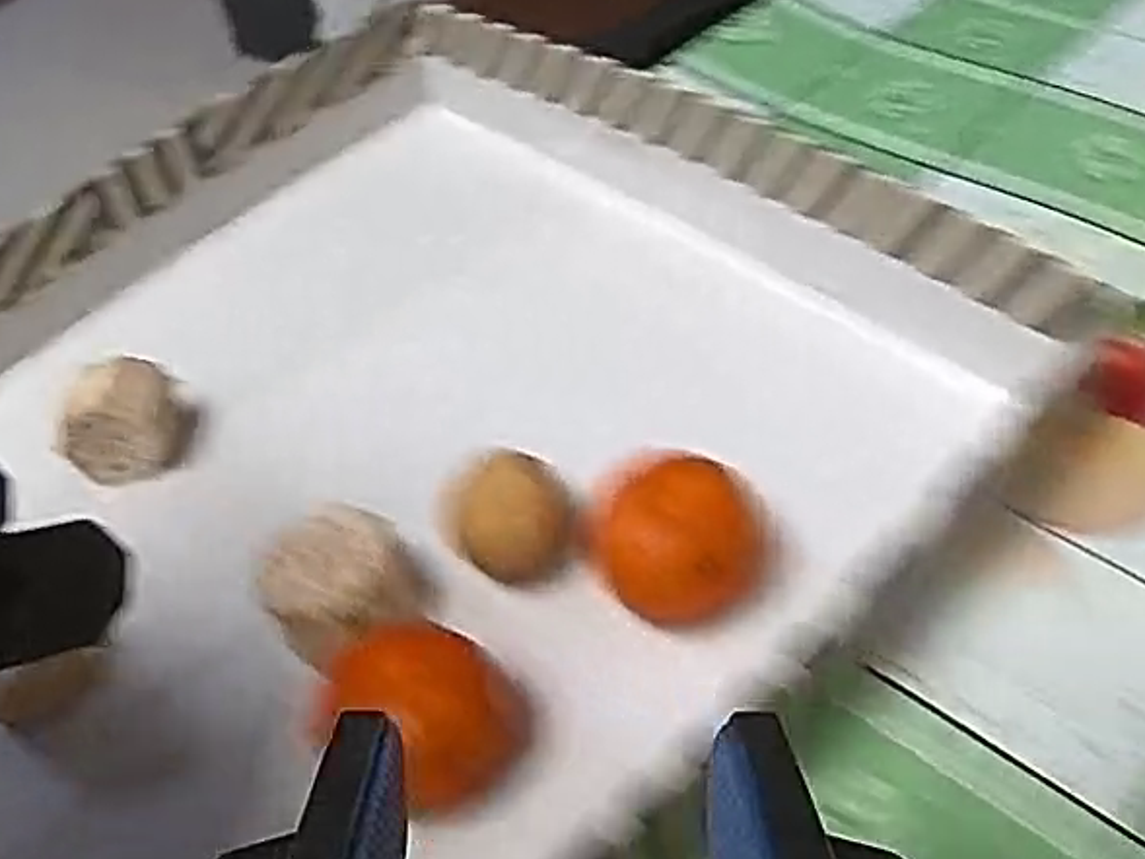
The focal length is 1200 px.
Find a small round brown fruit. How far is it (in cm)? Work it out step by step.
Location: (510, 519)
Edge pixels: (464, 470), (559, 565)
Span in the image = √((559 - 464)² + (565 - 470)²) = 134 px
True span ≈ 2.5 cm
Distance from the camera = focal length · true span / span in the image = 1200 · 2.5 / 134 = 22.4 cm
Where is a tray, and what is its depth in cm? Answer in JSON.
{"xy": [446, 238], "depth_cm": 31.4}
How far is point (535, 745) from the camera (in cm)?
20.8
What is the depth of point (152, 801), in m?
0.21
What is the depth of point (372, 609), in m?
0.22
